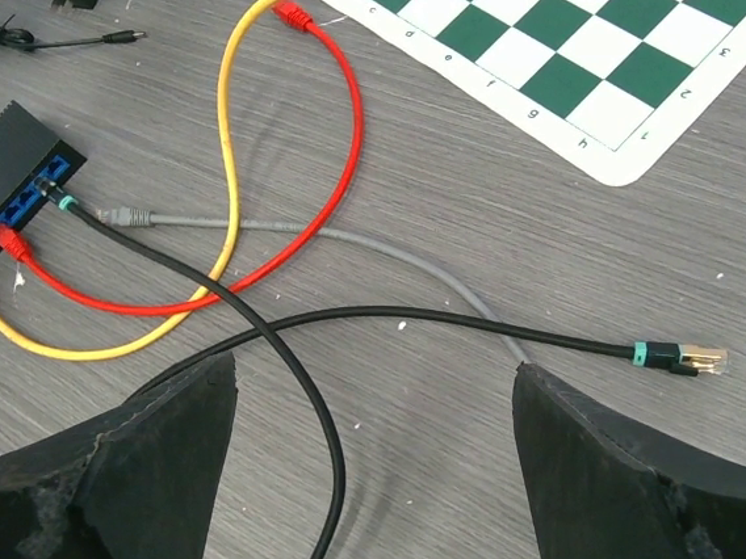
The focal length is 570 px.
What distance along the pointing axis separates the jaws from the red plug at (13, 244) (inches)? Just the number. 7.8
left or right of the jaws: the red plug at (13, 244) left
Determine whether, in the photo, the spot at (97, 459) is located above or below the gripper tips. below
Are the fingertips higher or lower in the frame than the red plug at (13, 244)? lower
